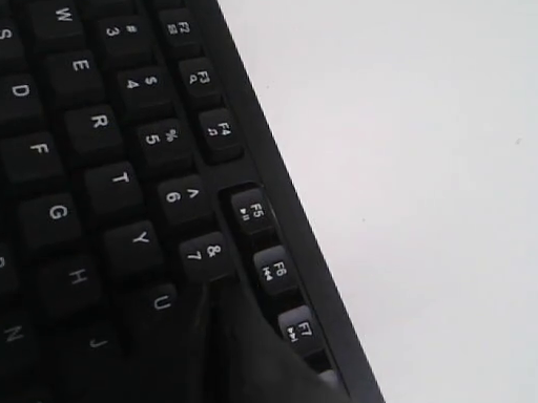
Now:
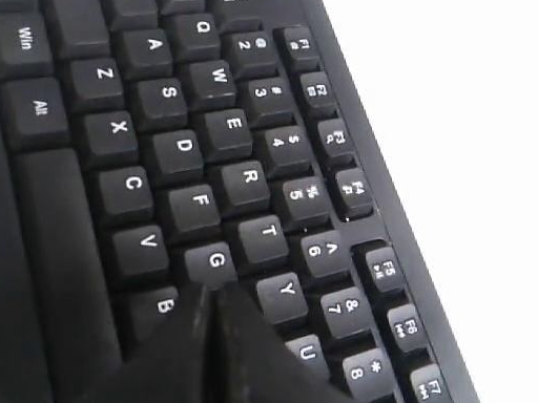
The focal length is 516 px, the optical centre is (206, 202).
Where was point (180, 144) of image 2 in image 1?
[15, 89]
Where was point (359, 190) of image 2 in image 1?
[226, 131]
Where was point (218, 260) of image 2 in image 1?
[59, 212]
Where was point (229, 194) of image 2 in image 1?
[74, 142]
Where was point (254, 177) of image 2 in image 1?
[104, 122]
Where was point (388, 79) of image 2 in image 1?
[275, 19]
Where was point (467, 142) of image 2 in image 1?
[362, 81]
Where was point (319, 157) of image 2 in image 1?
[182, 99]
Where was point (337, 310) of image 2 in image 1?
[197, 256]
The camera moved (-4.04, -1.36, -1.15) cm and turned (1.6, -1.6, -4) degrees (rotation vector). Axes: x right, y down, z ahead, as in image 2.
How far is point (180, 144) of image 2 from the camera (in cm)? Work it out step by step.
In image 1: (15, 89)
Lens distortion: small
Without the rotation = (15, 89) rotated by (-1.6, 1.6, 4) degrees = (40, 93)
Shift in x = 40 - 180 = -140 px
Pixels from centre = 40 - 206 = -166 px
Depth = (focal length * move right - pixels from centre * move ahead) / shift = (516 * (-4.04) - (-166) * (-1.15)) / (-140) = (-2084.64 - 190.9) / (-140) = -2275.54 / (-140) = 16.3 cm
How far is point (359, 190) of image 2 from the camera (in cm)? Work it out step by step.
In image 1: (226, 131)
Lens distortion: small
Without the rotation = (226, 131) rotated by (-1.6, 1.6, 4) degrees = (245, 148)
Shift in x = 245 - 359 = -114 px
Pixels from centre = 245 - 206 = 39 px
Depth = (focal length * move right - pixels from centre * move ahead) / shift = (516 * (-4.04) - 39 * (-1.15)) / (-114) = (-2084.64 - (-44.85)) / (-114) = -2039.79 / (-114) = 17.9 cm
